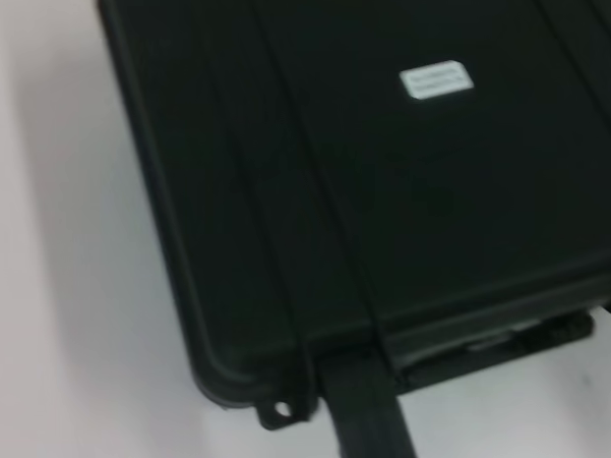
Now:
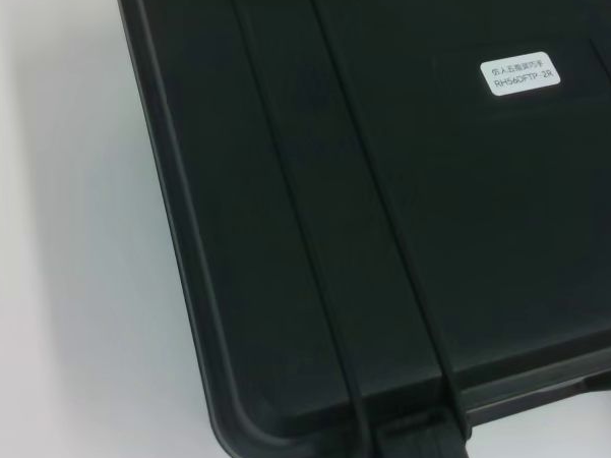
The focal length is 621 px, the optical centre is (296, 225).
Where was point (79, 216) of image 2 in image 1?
[80, 218]
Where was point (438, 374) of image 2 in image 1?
[368, 322]
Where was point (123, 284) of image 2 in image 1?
[120, 275]
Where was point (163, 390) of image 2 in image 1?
[156, 365]
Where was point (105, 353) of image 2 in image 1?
[105, 335]
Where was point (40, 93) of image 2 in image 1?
[44, 113]
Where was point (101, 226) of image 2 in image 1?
[99, 226]
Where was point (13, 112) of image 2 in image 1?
[21, 130]
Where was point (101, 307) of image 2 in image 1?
[100, 296]
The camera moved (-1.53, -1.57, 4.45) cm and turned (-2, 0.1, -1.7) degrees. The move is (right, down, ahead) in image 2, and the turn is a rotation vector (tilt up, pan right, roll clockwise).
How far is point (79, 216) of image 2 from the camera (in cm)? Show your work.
Same point in image 1: (80, 218)
Lens distortion: small
With the camera's turn undone = (80, 218) rotated by (2, -0.1, 1.7) degrees = (79, 190)
Parallax in y = 190 - 216 = -26 px
Pixels from centre = 190 - 225 = -35 px
Depth = (focal length · move down - pixels from centre · move ahead) / parallax = (621 · (-1.57) - (-35) · 4.45) / (-26) = (-974.97 - (-155.75)) / (-26) = -819.22 / (-26) = 31.5 cm
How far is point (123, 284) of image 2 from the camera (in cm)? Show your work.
Same point in image 1: (120, 275)
Lens distortion: small
With the camera's turn undone = (120, 275) rotated by (2, -0.1, 1.7) degrees = (118, 248)
Parallax in y = 248 - 284 = -36 px
Pixels from centre = 248 - 225 = 23 px
Depth = (focal length · move down - pixels from centre · move ahead) / parallax = (621 · (-1.57) - 23 · 4.45) / (-36) = (-974.97 - 102.35) / (-36) = -1077.32 / (-36) = 29.9 cm
